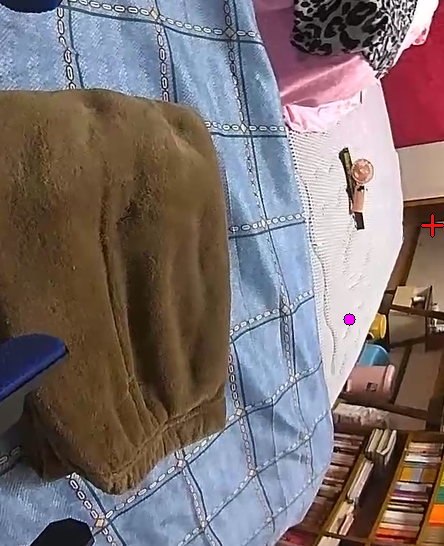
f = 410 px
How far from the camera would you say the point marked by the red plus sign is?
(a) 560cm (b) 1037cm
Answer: (a) 560cm
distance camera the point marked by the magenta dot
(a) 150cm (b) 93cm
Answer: (a) 150cm
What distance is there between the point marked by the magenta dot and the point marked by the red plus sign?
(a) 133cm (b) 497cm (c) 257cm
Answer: (b) 497cm
